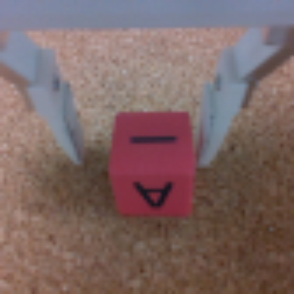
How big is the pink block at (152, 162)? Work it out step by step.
Physical size ~ 4.6 cm
Edge pixels: (152, 113), (152, 215)
Size in pixels = 215 - 113 = 102 px
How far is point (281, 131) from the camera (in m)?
0.20
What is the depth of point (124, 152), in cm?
15.3
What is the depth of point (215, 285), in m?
0.15
